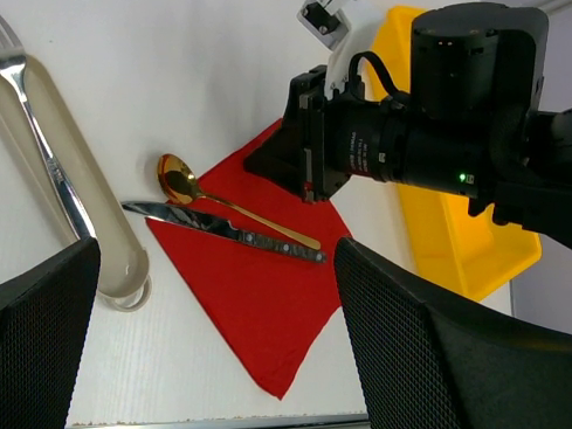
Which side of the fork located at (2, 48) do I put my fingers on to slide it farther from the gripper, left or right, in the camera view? right
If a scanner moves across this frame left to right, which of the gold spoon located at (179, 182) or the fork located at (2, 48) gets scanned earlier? the fork
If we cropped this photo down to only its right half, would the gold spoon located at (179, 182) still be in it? no
